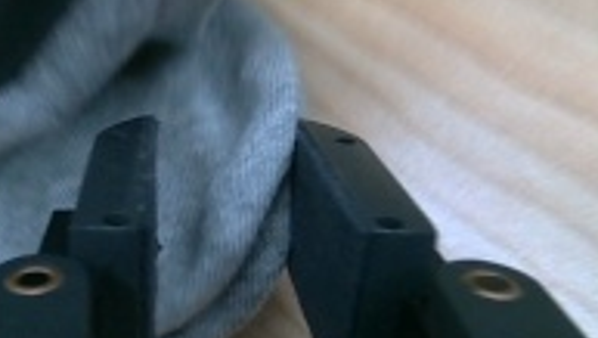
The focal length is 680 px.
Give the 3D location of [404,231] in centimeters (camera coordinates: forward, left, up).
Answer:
(7.4, -1.1, -0.6)

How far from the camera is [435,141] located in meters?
0.13

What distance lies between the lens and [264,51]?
0.10 metres

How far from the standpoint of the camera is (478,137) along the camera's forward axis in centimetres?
13.4

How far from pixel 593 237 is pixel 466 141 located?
0.03m

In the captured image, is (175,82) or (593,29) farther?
(593,29)

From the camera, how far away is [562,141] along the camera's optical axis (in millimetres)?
134

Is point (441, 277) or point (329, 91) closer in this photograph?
point (441, 277)

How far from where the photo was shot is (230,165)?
3.64 inches

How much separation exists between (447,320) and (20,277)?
42mm

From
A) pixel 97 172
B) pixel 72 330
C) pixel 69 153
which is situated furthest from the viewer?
pixel 69 153

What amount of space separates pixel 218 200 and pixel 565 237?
0.07m

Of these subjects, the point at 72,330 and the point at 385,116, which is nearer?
the point at 72,330

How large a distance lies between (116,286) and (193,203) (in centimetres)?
2.8

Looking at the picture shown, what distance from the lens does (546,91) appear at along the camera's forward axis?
0.14 m

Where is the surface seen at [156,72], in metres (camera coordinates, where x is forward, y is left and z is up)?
(0.115, 0.025, 0.017)

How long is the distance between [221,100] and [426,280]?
1.69 inches

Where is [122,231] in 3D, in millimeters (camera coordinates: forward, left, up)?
(68, 18, -6)

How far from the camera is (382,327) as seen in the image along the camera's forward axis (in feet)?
0.25

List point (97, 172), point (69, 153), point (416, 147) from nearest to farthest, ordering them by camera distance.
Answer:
point (97, 172) < point (69, 153) < point (416, 147)

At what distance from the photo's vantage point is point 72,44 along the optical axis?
0.278ft

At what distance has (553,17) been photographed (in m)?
0.15

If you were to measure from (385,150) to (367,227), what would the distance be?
59mm
